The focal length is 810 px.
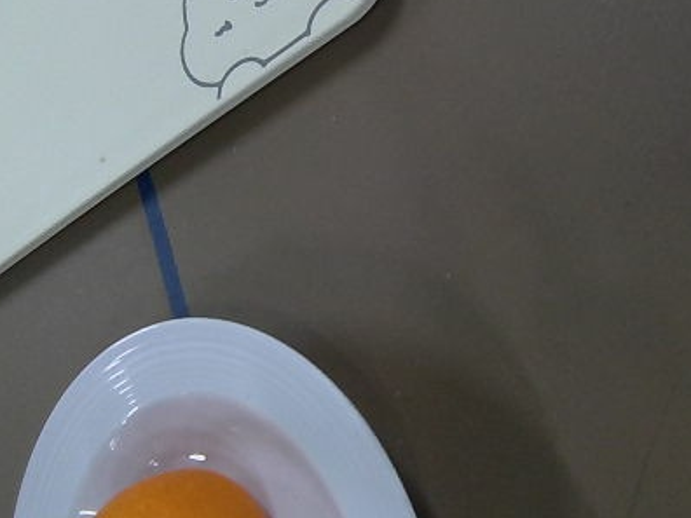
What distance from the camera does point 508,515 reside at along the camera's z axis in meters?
0.272

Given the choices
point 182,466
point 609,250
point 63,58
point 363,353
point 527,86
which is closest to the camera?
point 609,250

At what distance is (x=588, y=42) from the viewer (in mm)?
268

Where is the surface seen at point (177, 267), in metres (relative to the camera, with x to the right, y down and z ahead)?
(-0.077, 0.004, 0.375)

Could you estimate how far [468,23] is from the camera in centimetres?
29.5

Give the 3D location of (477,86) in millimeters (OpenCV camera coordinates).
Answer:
(48, -64, 291)

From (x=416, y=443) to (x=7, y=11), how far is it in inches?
14.13

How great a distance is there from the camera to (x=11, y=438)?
0.441 m

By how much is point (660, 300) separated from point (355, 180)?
0.126 meters

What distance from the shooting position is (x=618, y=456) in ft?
0.830

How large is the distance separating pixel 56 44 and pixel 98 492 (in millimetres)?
241

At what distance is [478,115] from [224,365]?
0.135m

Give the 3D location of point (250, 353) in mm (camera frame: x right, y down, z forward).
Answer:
(-35, 35, 306)

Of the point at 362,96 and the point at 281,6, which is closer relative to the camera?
the point at 362,96

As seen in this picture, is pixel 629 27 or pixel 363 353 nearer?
pixel 629 27

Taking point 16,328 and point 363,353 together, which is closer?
point 363,353

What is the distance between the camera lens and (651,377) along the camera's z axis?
24.8 centimetres

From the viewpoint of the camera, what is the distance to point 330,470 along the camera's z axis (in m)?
0.286

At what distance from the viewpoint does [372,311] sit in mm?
310

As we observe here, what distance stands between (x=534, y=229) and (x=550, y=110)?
0.136ft

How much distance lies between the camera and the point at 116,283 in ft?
1.309

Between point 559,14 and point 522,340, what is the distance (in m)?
0.114

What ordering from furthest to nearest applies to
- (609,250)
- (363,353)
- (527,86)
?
(363,353)
(527,86)
(609,250)
